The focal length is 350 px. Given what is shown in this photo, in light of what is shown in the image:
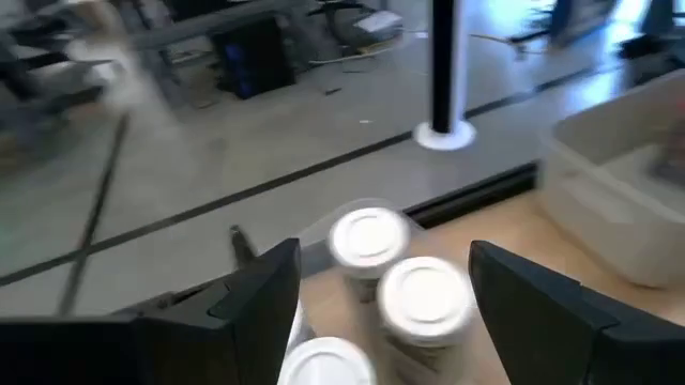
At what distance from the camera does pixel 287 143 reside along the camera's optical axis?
200.5 centimetres

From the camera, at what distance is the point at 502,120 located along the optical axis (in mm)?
1841

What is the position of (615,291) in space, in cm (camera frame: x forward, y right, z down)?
(26.3, 20.7, 7.3)

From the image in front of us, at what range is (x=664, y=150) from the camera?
319 mm

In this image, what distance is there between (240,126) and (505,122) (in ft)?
5.221

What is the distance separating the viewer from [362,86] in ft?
7.681

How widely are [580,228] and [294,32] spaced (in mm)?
2742

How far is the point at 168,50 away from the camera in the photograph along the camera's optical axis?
2.558 metres

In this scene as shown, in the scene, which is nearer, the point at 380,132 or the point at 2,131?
the point at 380,132

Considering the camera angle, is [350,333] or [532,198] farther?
[532,198]

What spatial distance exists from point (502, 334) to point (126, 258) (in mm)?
1849

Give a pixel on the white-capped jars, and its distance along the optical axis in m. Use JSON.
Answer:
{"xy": [426, 296], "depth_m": 0.167}

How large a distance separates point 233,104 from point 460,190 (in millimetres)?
2440

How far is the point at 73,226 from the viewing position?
1.833 m

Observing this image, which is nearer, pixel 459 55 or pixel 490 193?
pixel 490 193

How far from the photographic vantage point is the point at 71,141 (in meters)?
2.579

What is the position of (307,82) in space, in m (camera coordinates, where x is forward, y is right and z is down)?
(2.529, -0.279, -0.829)

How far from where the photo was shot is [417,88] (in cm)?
219.9
